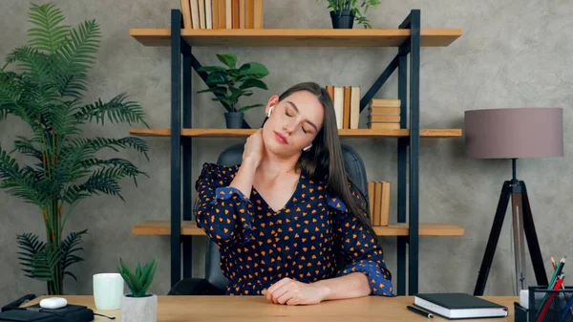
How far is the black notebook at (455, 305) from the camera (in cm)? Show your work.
Edges: (415, 305), (504, 306)
Physical size ≈ 19.1 cm
Size in the image = sqrt((504 - 415)^2 + (306 - 305)^2) = 89 px
Focal length ≈ 690 px
Distance = focal length * physical size / size in the image = 690 * 19.1 / 89 = 148.1 cm
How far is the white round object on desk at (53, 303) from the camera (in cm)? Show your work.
Edges: (39, 302), (67, 302)
Physical size ≈ 6.0 cm
Size in the image = 67 - 39 = 28 px
Distance = focal length * physical size / size in the image = 690 * 6.0 / 28 = 147.9 cm
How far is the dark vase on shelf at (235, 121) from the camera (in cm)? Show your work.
Edges: (225, 119), (244, 119)
Physical size ≈ 9.2 cm
Size in the image = 244 - 225 = 19 px
Distance = focal length * physical size / size in the image = 690 * 9.2 / 19 = 334.1 cm
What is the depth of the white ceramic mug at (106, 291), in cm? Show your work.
Edges: (108, 272), (108, 310)
Physical size ≈ 8.5 cm
Size in the image = 310 - 272 = 38 px
Distance = focal length * physical size / size in the image = 690 * 8.5 / 38 = 154.3 cm
